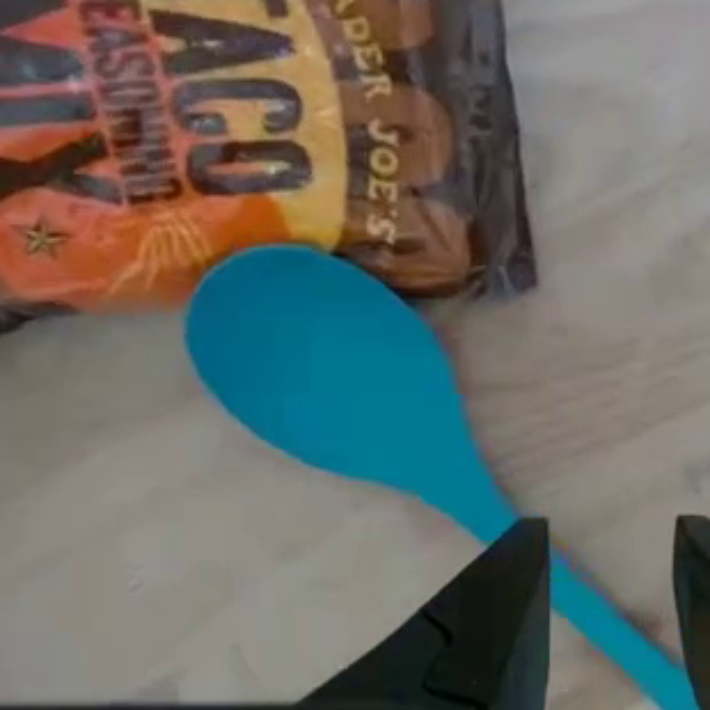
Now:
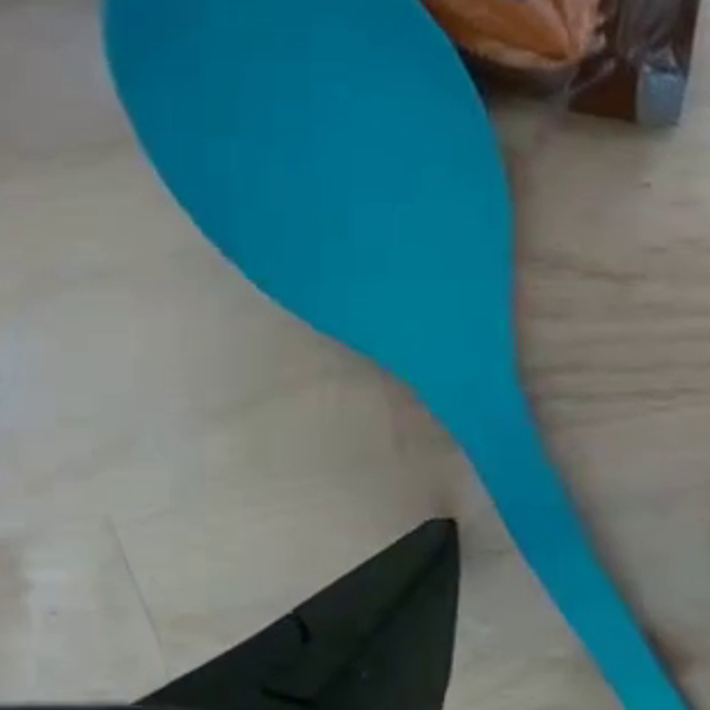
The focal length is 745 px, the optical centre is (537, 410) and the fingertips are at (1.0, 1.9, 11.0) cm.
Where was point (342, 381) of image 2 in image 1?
[368, 509]
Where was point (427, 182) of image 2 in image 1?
[393, 366]
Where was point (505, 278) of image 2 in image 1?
[457, 407]
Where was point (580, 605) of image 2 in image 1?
[577, 609]
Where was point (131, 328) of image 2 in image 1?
[213, 514]
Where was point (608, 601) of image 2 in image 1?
[594, 600]
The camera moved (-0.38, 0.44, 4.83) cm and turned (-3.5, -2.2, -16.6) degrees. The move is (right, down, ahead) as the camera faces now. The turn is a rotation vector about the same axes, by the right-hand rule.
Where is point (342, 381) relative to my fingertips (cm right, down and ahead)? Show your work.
In image 1: (368, 509)
Lens distortion: small
Corrected for the turn = (368, 509) rotated by (3.5, 2.2, 16.6) degrees = (384, 415)
Disparity in x = 384 − 342 = 42 px
Pixels from centre = 384 − 537 = -153 px
Depth = (focal length × move right − pixels from centre × move ahead) / disparity = (745 × (-0.38) − (-153) × 4.83) / 42 = (-283.1 − (-738.99)) / 42 = 455.89 / 42 = 10.9 cm
Right of the camera = (x − centre x) × depth / focal length = (342 − 537) × 10.9 / 745 = -2.9 cm
Down from the camera = (y − centre y) × depth / focal length = (381 − 410) × 10.9 / 745 = -0.4 cm
Offset = (right, down, depth) − fingertips = (-2.9, -0.4, 10.9) − (1.0, 1.9, 11.0) = (-3.9, -2.3, -0.1) cm
Between the fingers? no
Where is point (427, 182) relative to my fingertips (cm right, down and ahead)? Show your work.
In image 1: (393, 366)
Lens distortion: small
Corrected for the turn = (393, 366) rotated by (3.5, 2.2, 16.6) degrees = (446, 286)
Disparity in y = 286 − 182 = 104 px
Pixels from centre = 286 − 410 = -124 px
Depth = (focal length × move down − pixels from centre × move ahead) / disparity = (745 × 0.44 − (-124) × 4.83) / 104 = (327.8 − (-598.92)) / 104 = 926.72 / 104 = 8.9 cm
Right of the camera = (x − centre x) × depth / focal length = (427 − 537) × 8.9 / 745 = -1.3 cm
Down from the camera = (y − centre y) × depth / focal length = (182 − 410) × 8.9 / 745 = -2.7 cm
Offset = (right, down, depth) − fingertips = (-1.3, -2.7, 8.9) − (1.0, 1.9, 11.0) = (-2.3, -4.6, -2.1) cm
Between the fingers? no
